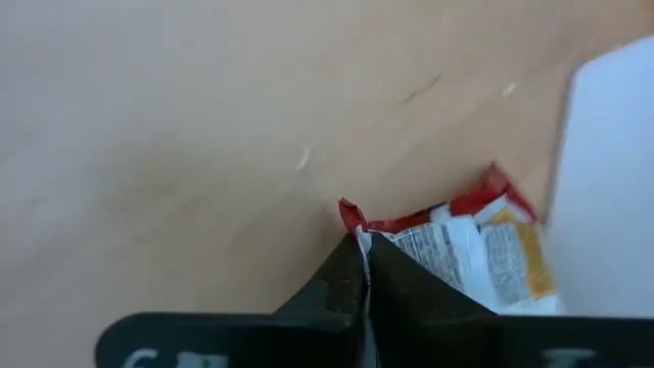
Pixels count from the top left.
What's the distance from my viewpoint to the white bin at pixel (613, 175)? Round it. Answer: about 15 cm
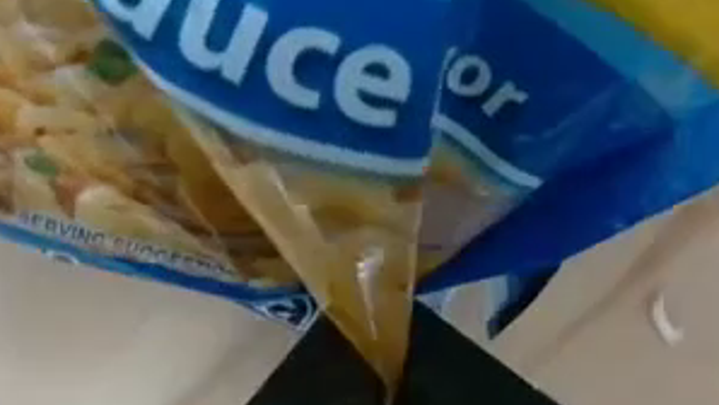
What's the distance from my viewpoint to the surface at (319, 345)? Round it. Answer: about 9 cm
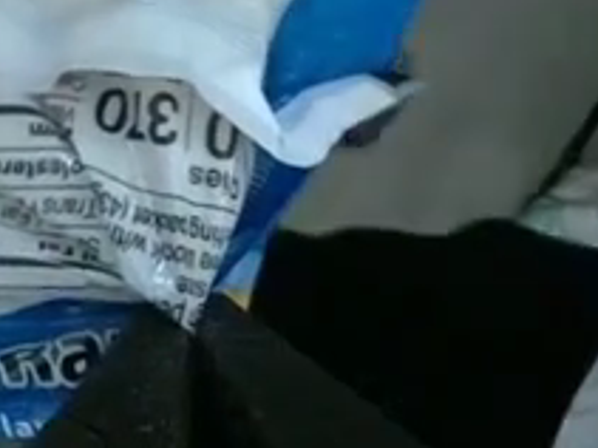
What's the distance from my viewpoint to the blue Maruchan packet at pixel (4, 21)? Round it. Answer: about 10 cm
